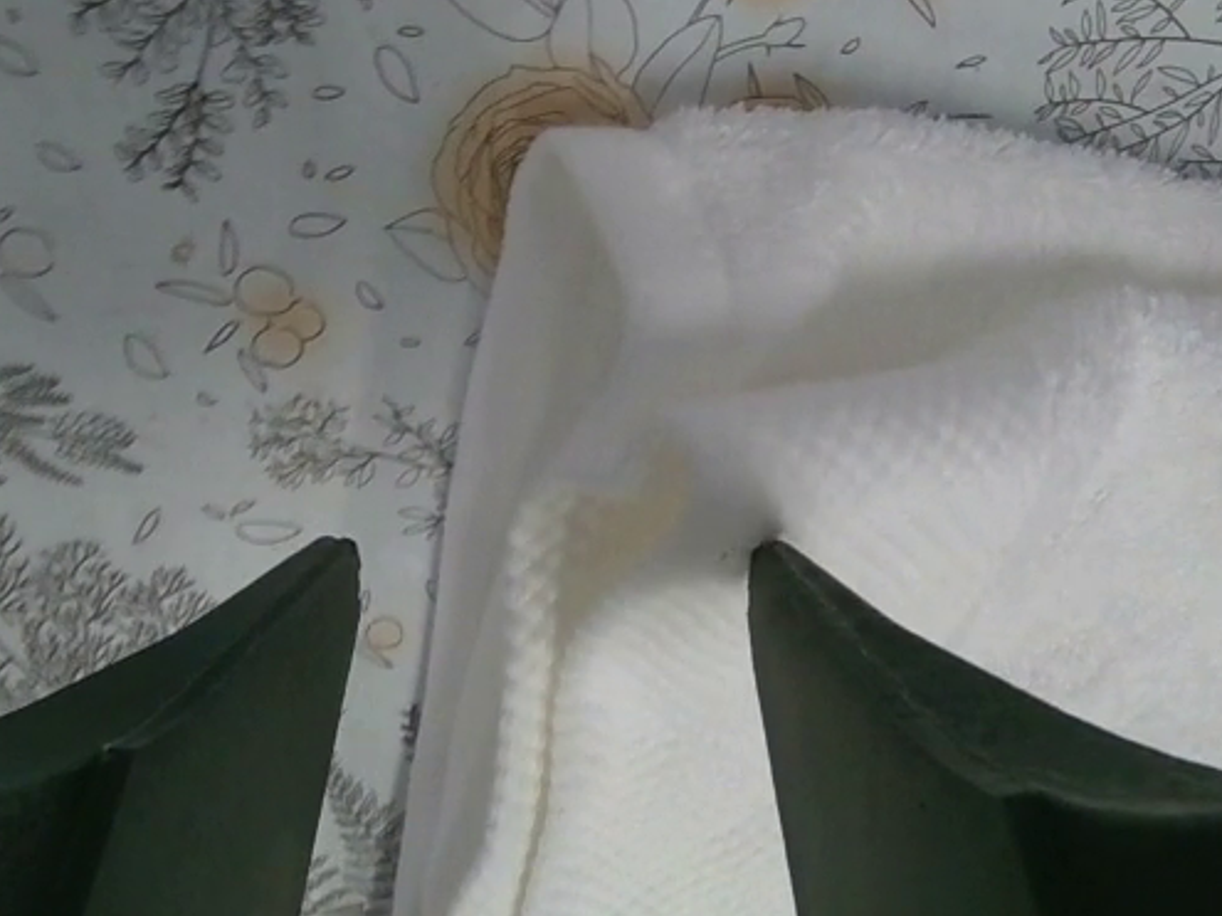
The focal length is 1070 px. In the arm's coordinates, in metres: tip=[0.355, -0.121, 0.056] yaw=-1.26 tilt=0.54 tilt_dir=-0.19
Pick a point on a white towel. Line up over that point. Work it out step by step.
White towel: at (1171, 425)
Going straight down, the gripper lands at: (527, 516)
Gap right in the picture ≈ 0.121 m
Gap up in the picture ≈ 0.000 m
Picture right, in the arm's axes = (cos(yaw), sin(yaw)) = (cos(-1.26), sin(-1.26)) = (0.306, -0.952)
Picture up, in the arm's axes = (-sin(yaw), cos(yaw)) = (0.952, 0.306)
Move = gap right × picture right + gap up × picture up = 0.121 × (0.306, -0.952) + 0.000 × (0.952, 0.306) = (0.037, -0.115) m
New position = tip + move = (0.355, -0.121) + (0.037, -0.115) = (0.392, -0.236) m
Length of the move = √(0.037² + (-0.115)²) = 0.121 m
Lined up already (within 0.02 m)? 0.121 ≥ 0.02, so no
